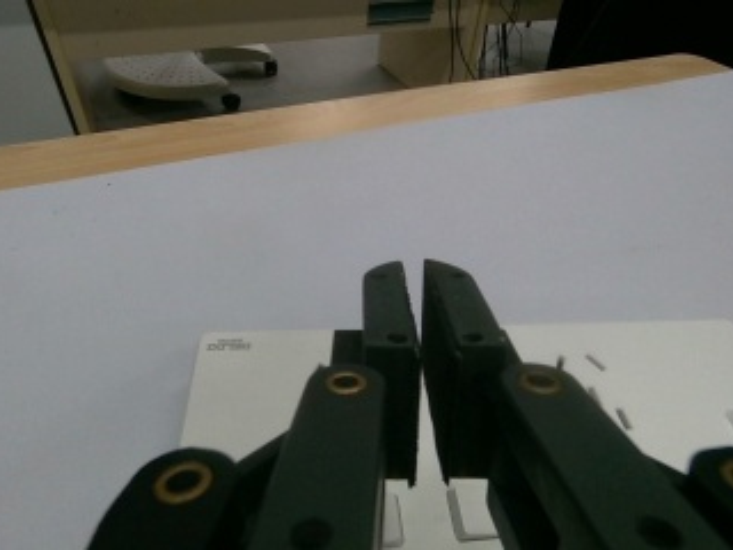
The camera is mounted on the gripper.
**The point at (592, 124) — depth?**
Roughly 39.3 cm from the viewpoint.

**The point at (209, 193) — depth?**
Roughly 28.6 cm from the viewpoint.

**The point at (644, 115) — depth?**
Roughly 41.5 cm from the viewpoint.

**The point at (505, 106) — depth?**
Roughly 44.7 cm from the viewpoint.

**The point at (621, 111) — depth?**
Roughly 41.7 cm from the viewpoint.

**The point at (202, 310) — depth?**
Roughly 22.0 cm from the viewpoint.

